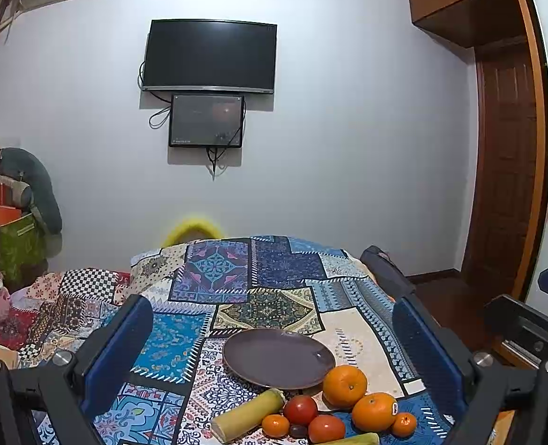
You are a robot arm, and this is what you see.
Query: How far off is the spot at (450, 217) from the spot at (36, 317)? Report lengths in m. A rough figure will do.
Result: 2.6 m
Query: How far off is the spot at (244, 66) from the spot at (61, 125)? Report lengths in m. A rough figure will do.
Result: 1.1 m
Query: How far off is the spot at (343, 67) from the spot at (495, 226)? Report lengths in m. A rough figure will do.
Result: 1.6 m
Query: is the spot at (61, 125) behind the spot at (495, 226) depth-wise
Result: no
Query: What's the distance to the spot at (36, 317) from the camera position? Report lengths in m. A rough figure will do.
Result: 0.7 m
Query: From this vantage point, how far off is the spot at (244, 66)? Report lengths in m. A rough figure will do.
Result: 1.4 m
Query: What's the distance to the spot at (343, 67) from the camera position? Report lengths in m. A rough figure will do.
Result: 1.6 m
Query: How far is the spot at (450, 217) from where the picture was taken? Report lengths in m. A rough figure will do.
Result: 2.1 m
